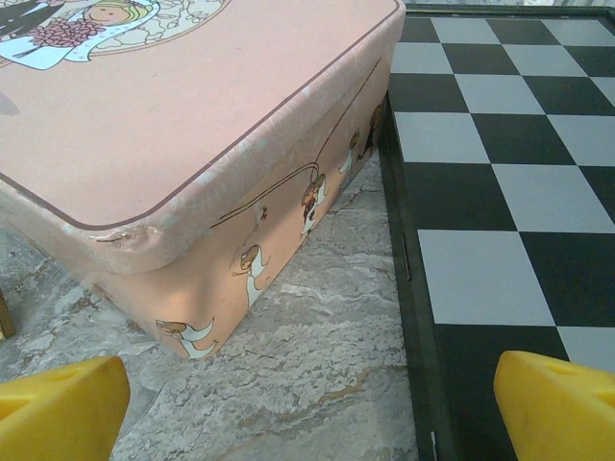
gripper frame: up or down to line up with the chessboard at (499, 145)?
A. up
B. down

A. up

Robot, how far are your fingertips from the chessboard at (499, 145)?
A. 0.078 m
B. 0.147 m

B. 0.147 m

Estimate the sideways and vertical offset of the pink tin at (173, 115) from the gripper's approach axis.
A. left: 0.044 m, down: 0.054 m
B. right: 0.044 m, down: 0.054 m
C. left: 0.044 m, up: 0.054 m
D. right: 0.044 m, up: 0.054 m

C. left: 0.044 m, up: 0.054 m

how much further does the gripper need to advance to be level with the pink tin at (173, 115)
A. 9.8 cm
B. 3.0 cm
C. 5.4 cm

C. 5.4 cm

